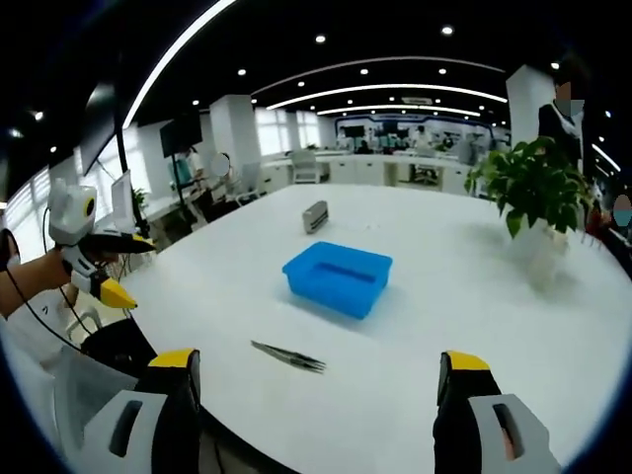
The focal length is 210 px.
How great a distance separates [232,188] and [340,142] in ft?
13.79

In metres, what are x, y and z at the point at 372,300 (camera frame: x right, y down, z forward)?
(0.083, 0.073, 0.308)

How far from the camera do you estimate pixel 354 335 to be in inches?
11.38

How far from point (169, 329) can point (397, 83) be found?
517.4 cm

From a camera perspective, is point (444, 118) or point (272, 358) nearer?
point (272, 358)

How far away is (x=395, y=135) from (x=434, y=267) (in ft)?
18.07

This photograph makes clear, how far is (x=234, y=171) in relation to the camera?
212.5 cm

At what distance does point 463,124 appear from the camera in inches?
147.38

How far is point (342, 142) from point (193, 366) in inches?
241.60

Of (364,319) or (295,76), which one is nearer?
(364,319)

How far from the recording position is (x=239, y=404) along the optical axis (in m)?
0.20

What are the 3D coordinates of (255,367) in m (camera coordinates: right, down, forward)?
(-0.088, 0.160, 0.252)

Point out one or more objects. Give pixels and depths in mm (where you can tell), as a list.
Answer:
- blue container [338,276]: 414 mm
- potted plant [533,182]
- grey adapter [314,215]: 600 mm

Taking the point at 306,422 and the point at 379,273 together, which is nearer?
the point at 306,422

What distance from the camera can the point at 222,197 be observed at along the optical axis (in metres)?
2.31

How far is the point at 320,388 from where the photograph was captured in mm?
220

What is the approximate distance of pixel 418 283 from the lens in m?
0.37

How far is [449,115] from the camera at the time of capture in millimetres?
3797
